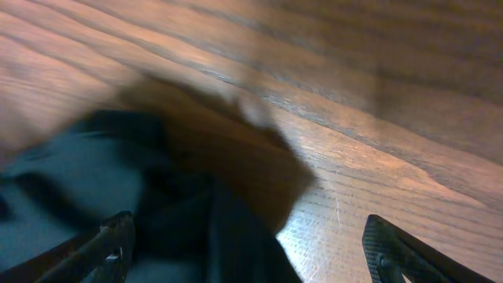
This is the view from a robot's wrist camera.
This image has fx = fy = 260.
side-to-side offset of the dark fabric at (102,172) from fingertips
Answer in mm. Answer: The horizontal offset in the image from the tool tip to the dark fabric at (102,172) is 71 millimetres to the left.
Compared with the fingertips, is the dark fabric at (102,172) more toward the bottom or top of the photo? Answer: The dark fabric at (102,172) is nearer the top of the photo than the fingertips.
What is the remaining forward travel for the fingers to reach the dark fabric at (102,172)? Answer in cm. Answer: Measured along the approach axis, the fingertips are short of the dark fabric at (102,172) by 3.3 centimetres.
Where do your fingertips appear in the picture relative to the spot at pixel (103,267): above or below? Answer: In the picture, the fingertips are above the spot at pixel (103,267).
